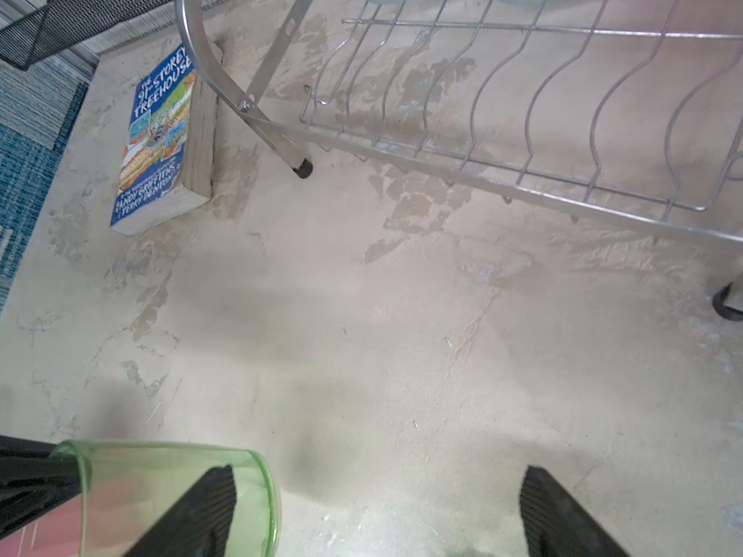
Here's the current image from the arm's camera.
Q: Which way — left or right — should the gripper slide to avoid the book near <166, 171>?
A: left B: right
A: B
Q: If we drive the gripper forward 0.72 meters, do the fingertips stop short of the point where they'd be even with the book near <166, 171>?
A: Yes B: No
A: B
